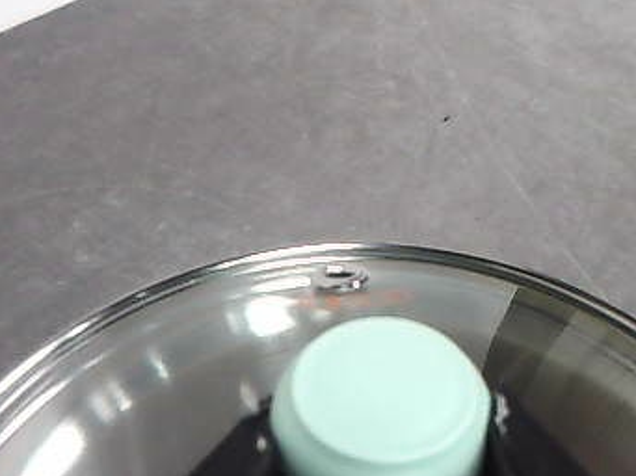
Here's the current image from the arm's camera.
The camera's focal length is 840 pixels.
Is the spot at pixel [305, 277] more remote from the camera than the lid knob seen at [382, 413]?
yes
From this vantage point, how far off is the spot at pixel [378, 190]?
roughly 44.1 cm
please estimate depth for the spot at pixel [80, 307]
roughly 38.6 cm
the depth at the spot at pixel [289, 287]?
roughly 17.7 cm
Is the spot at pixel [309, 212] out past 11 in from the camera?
yes
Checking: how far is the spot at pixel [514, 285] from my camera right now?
roughly 17.6 cm
